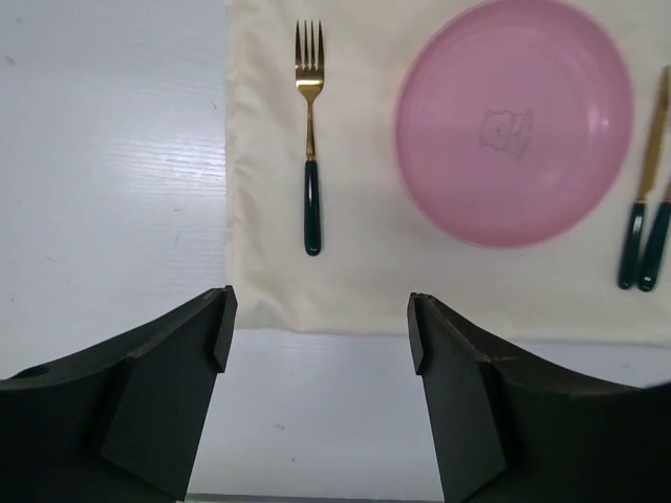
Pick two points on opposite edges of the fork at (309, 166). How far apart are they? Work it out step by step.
Physical size ≈ 18.8 cm
Edge pixels: (309, 30), (309, 255)
Apparent size = 255 − 30 = 225 px
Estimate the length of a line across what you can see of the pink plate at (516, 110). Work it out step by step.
Physical size ≈ 20.5 cm
Edge pixels: (396, 123), (631, 123)
Apparent size = 631 − 396 = 235 px
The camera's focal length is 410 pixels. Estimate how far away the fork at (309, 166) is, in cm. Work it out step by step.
Distance = focal length × physical size ÷ apparent size = 410 × 18.8 ÷ 225 = 34.3 cm
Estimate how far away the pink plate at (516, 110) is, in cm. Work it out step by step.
Distance = focal length × physical size ÷ apparent size = 410 × 20.5 ÷ 235 = 35.8 cm
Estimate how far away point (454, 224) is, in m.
0.37
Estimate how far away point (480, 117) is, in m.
0.35
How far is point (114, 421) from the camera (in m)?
0.08
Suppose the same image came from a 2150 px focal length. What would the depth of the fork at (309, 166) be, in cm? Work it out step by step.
Distance = focal length × physical size ÷ apparent size = 2150 × 18.8 ÷ 225 = 179.6 cm
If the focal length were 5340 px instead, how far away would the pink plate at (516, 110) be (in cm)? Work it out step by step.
Distance = focal length × physical size ÷ apparent size = 5340 × 20.5 ÷ 235 = 465.8 cm
